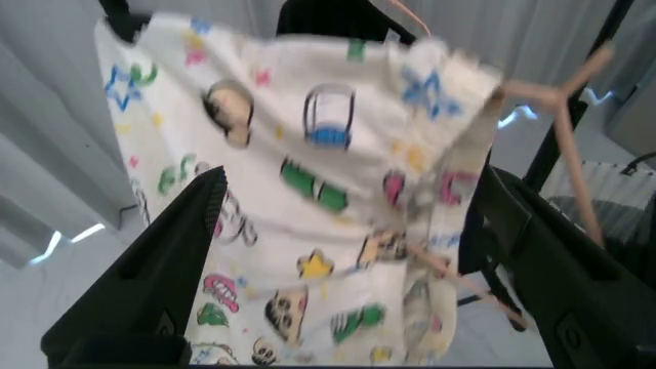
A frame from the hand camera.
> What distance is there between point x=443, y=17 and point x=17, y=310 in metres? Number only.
2.0
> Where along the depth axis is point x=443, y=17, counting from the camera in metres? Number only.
1.3
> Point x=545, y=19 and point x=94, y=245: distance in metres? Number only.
2.2
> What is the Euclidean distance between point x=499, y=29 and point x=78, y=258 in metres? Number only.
2.1
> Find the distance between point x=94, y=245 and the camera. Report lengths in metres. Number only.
1.5
